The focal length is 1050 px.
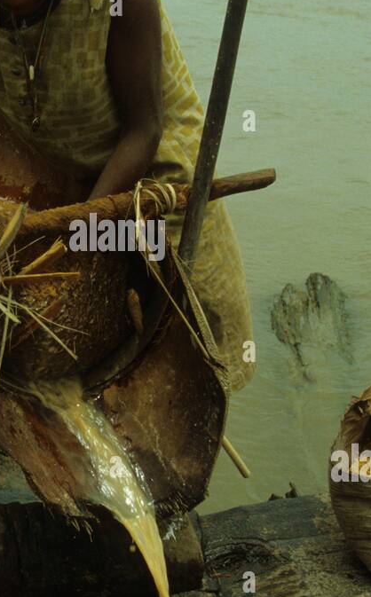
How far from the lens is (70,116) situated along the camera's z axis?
2664mm

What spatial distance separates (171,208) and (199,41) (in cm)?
1140

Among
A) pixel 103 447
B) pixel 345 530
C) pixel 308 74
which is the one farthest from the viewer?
pixel 308 74

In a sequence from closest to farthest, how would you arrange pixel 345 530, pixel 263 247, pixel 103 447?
pixel 103 447 < pixel 345 530 < pixel 263 247

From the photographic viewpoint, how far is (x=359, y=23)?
622 inches

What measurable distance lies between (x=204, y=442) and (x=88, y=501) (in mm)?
332

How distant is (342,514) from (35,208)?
4.15ft

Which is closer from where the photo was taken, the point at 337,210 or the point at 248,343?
the point at 248,343

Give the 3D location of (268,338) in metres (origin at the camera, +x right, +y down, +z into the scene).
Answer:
(0.44, 0.21, 5.62)

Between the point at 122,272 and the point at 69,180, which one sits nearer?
the point at 122,272

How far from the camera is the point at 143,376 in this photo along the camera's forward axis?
2540mm

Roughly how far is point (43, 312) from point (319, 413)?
2765 millimetres

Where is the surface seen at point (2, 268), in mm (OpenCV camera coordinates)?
(-395, -65, 2248)

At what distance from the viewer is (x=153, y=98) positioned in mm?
2544

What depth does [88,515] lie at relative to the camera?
86.7 inches

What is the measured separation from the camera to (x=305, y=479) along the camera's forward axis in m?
4.42

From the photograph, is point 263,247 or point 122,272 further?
point 263,247

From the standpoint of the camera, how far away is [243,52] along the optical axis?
1335 cm

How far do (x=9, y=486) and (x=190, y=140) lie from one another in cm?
147

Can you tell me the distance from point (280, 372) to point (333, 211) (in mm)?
2874

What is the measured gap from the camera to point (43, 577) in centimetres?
250

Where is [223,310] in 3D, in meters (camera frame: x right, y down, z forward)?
(0.11, 0.04, 3.14)

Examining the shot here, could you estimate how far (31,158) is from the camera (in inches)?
126
